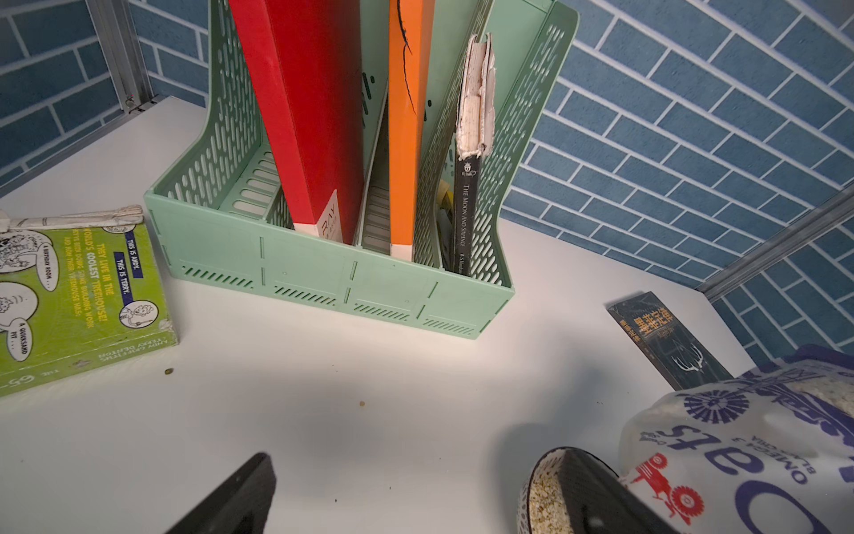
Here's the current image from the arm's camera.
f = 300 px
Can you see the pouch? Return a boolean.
true
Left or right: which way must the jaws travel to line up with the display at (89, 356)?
not in frame
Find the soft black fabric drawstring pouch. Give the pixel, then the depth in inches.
no soft black fabric drawstring pouch in view
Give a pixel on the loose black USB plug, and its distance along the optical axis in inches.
no loose black USB plug in view
